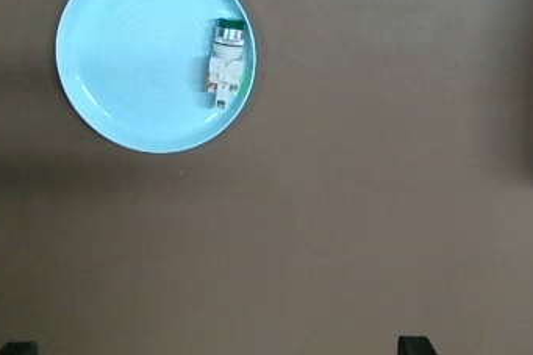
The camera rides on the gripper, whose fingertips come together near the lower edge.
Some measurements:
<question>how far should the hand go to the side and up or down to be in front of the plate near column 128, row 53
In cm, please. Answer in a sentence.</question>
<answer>Shift it 11.5 centimeters to the left and 9.2 centimeters up.</answer>
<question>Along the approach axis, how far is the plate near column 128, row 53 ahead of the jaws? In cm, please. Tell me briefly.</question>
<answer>About 41.9 centimeters.</answer>
